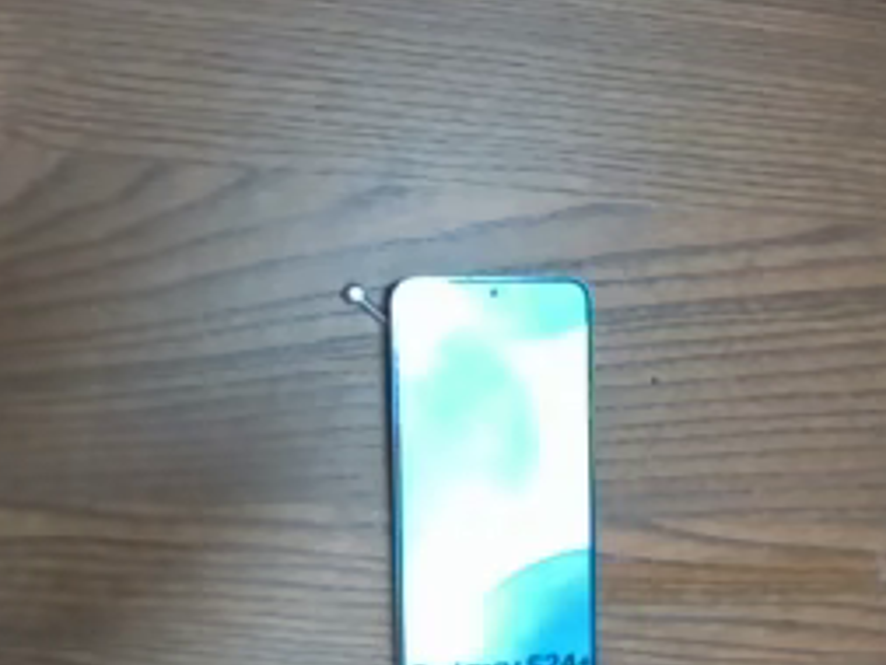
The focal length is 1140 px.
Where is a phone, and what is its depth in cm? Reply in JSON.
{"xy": [485, 330], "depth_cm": 41.2}
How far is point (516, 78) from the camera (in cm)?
42.3
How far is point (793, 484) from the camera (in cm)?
45.0
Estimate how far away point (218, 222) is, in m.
0.40
